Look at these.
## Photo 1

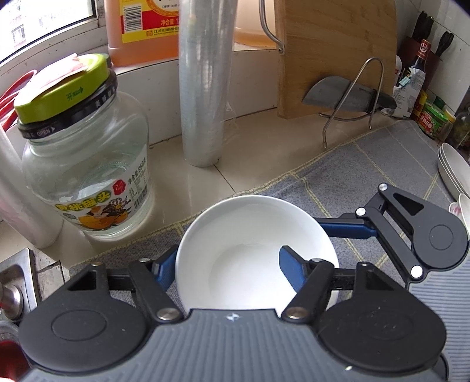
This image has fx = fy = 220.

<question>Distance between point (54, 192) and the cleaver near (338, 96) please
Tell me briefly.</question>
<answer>Around 0.324 meters.</answer>
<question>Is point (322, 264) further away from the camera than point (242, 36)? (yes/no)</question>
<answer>no</answer>
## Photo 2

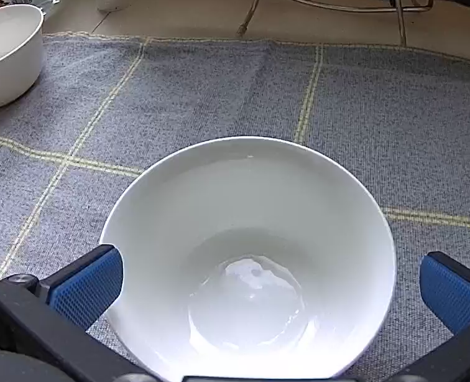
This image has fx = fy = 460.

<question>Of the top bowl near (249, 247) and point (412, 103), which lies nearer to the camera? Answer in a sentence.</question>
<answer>It's the top bowl near (249, 247).</answer>
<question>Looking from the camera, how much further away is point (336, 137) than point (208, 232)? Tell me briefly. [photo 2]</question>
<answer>Just about 0.119 meters.</answer>
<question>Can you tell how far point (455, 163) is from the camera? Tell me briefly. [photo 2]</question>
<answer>0.276 meters from the camera.</answer>
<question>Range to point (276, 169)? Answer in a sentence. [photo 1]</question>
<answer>I'd say 0.261 meters.</answer>
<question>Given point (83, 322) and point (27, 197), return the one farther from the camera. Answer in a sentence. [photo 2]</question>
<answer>Point (27, 197) is farther.</answer>
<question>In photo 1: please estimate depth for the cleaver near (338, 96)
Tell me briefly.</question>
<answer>Roughly 0.247 meters from the viewpoint.</answer>
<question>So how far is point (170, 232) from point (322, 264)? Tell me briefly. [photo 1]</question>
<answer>Close to 0.142 meters.</answer>
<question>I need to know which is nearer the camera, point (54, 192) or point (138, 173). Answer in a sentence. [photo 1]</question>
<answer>Point (54, 192) is in front.</answer>
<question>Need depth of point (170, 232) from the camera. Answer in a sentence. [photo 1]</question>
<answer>It's about 0.196 meters away.</answer>
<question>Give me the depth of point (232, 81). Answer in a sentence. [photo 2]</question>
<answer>The camera is 0.351 meters from point (232, 81).</answer>
